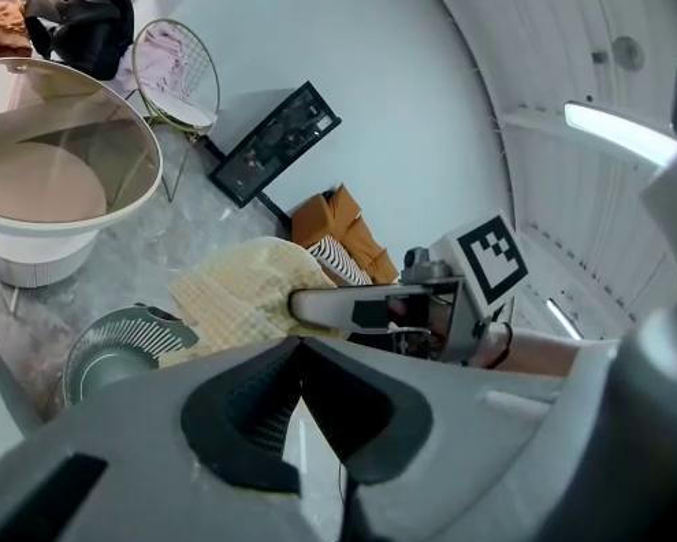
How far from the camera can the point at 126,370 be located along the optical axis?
0.409m

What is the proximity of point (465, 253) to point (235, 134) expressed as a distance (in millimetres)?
2035

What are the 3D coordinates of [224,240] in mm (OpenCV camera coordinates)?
(-701, -178, 1148)

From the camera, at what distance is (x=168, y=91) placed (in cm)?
48.0

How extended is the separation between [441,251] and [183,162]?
5.441 ft

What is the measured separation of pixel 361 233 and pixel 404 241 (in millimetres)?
691

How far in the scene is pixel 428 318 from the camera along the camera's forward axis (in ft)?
0.549

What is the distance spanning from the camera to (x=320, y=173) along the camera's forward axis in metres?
1.821

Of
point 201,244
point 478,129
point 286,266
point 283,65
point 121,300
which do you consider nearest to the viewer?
point 286,266

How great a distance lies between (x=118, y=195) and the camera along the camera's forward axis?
44.6 cm

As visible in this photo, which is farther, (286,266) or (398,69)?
(398,69)

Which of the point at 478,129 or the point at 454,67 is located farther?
the point at 478,129

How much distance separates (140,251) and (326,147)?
5.515 ft

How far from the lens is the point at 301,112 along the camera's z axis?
1.185 m

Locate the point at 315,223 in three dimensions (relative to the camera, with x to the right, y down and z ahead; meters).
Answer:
(-0.192, -0.401, 1.720)

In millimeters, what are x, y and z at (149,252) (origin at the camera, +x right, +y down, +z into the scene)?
(-788, -49, 654)

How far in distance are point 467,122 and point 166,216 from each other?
9.526 ft

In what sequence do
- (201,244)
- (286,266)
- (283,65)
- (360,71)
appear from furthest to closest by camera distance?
(360,71), (283,65), (201,244), (286,266)

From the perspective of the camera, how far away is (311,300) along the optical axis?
0.168 meters

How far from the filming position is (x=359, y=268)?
2130 mm

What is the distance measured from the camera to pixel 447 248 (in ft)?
0.509

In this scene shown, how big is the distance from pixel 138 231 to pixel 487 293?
42.98 inches

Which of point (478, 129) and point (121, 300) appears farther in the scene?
point (478, 129)
